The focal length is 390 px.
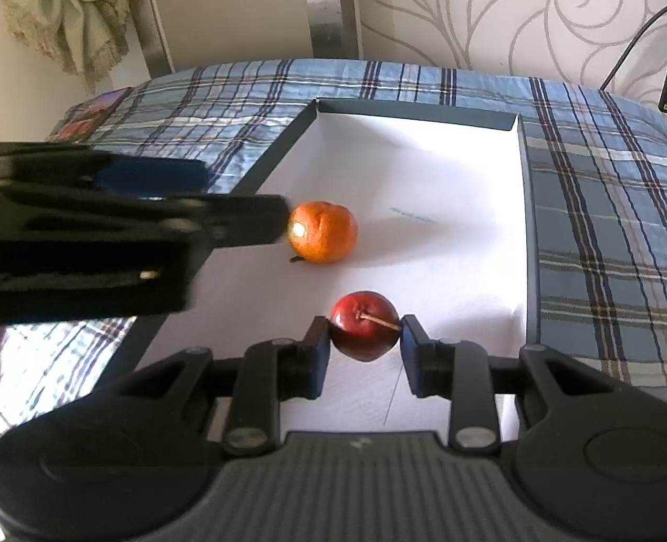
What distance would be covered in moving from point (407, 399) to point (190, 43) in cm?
63.3

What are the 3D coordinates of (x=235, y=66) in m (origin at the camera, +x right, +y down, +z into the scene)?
(-0.129, -0.253, 0.433)

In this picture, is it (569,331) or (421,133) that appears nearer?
(569,331)

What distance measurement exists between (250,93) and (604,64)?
0.499 m

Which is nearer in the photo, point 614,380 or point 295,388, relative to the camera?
point 614,380

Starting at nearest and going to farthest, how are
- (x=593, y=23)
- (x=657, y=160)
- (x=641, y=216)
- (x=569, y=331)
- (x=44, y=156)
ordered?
(x=44, y=156) < (x=569, y=331) < (x=641, y=216) < (x=657, y=160) < (x=593, y=23)

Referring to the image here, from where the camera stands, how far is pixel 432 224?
24.4 cm

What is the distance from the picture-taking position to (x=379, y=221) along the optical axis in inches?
9.90

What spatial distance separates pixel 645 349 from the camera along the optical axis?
161mm

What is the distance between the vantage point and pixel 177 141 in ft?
1.233

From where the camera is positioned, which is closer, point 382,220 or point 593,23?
point 382,220

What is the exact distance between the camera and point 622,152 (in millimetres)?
271

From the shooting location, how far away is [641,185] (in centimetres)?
24.3

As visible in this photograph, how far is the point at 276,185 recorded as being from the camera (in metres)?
0.268

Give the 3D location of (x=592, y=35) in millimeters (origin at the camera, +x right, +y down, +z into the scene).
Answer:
(360, -321, 381)

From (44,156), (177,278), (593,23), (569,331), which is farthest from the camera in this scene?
(593,23)

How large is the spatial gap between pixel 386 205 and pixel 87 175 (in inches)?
7.40

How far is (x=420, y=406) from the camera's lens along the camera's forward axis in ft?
0.551

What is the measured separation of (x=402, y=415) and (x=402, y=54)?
52.5 cm

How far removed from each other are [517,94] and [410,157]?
0.170 m

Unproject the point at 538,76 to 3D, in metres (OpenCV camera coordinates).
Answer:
(0.299, -0.281, 0.464)

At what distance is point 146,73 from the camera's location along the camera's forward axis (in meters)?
0.597

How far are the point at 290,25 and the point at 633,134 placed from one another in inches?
18.38
